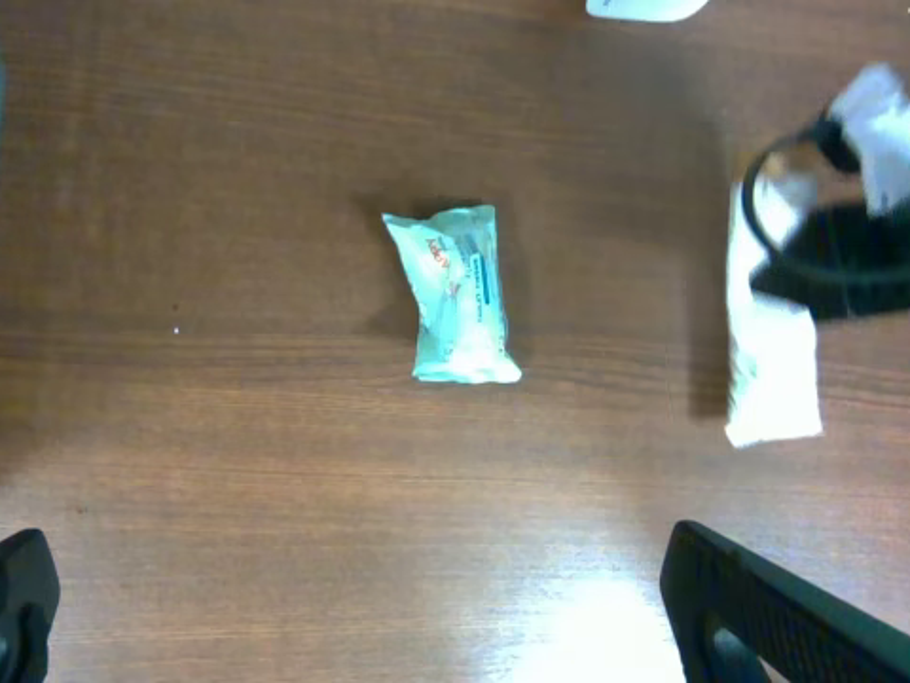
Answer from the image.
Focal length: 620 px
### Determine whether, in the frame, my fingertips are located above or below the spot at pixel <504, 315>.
below

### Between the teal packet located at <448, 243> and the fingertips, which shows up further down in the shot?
the fingertips

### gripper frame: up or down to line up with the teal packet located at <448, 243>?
down

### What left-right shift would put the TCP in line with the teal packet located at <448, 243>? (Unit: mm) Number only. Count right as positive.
53

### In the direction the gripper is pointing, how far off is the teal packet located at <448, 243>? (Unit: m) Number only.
0.316

